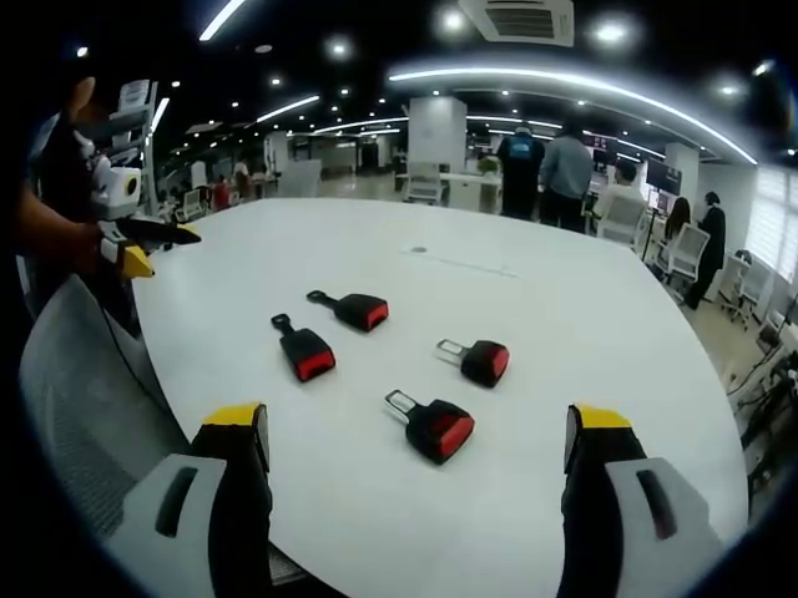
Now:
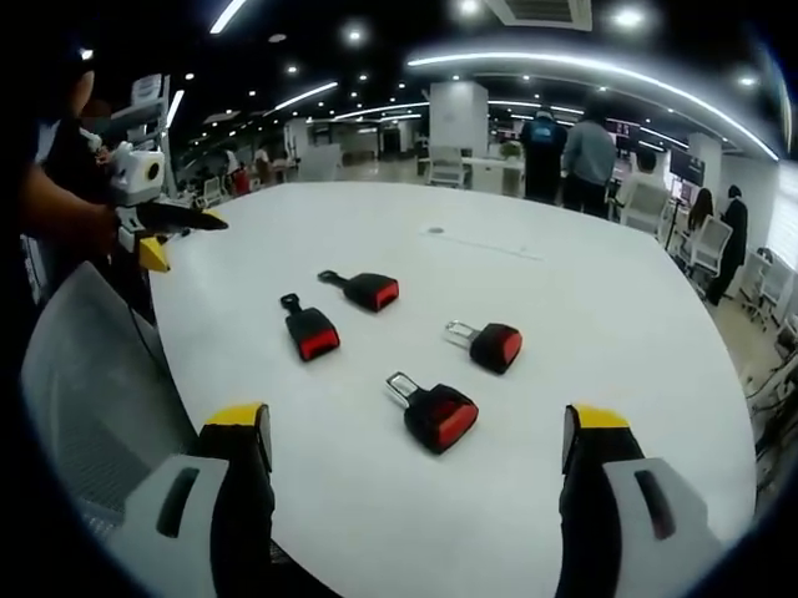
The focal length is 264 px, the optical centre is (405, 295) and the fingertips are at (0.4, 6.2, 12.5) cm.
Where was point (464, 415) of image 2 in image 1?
[462, 427]
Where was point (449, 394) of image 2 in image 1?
[447, 408]
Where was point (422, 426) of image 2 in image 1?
[424, 439]
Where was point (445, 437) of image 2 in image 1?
[446, 449]
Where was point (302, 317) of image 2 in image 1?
[296, 337]
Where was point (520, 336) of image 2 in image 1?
[507, 352]
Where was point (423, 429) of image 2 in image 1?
[424, 442]
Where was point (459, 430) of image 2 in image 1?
[458, 441]
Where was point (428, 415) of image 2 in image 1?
[428, 429]
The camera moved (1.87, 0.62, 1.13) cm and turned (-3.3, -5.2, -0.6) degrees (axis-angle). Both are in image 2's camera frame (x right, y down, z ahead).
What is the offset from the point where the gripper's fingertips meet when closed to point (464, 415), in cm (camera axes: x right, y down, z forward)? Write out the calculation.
Same point in image 1: (462, 427)
Lens distortion: significant, but it mostly cancels in the depth
Without the rotation = (462, 427) rotated by (3.3, 5.2, 0.6) degrees = (484, 412)
Disparity in x = 484 − 464 = 20 px
Pixels from centre = 484 − 405 = 79 px
Depth = (focal length × move right − pixels from centre × move ahead) ÷ disparity = (264 × 1.87 − 79 × 1.13) ÷ 20 = (493.68 − 89.27) ÷ 20 = 404.41 ÷ 20 = 20.2 cm
Right of the camera ≈ 4.9 cm
Down from the camera ≈ 10.1 cm
Offset = (right, down, depth) − fingertips = (4.9, 10.1, 20.2) − (0.4, 6.2, 12.5) = (4.5, 3.9, 7.7) cm
Between the fingers? no
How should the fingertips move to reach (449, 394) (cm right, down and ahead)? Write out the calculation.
Same point in image 1: (447, 408)
Lens distortion: small
Without the rotation = (447, 408) rotated by (3.3, 5.2, 0.6) degrees = (470, 393)
Disparity in x = 470 − 449 = 21 px
Pixels from centre = 470 − 405 = 65 px
Depth = (focal length × move right − pixels from centre × move ahead) ÷ disparity = (264 × 1.87 − 65 × 1.13) ÷ 21 = (493.68 − 73.45) ÷ 21 = 420.23 ÷ 21 = 20.0 cm
Right of the camera ≈ 3.5 cm
Down from the camera ≈ 7.9 cm
Offset = (right, down, depth) − fingertips = (3.5, 7.9, 20.0) − (0.4, 6.2, 12.5) = (3.1, 1.7, 7.5) cm
Between the fingers? no
